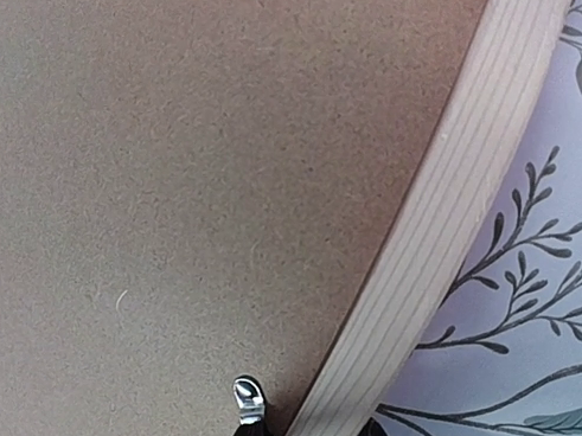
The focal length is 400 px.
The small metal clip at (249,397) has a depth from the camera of 0.096 metres.
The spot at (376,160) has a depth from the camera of 0.087 metres.
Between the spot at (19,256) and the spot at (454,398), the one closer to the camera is the spot at (454,398).
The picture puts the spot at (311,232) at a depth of 0.093 metres.
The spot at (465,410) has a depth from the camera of 0.088 metres.
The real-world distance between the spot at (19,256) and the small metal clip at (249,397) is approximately 0.100 metres.
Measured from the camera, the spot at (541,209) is 0.080 metres away.
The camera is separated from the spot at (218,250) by 0.100 metres.
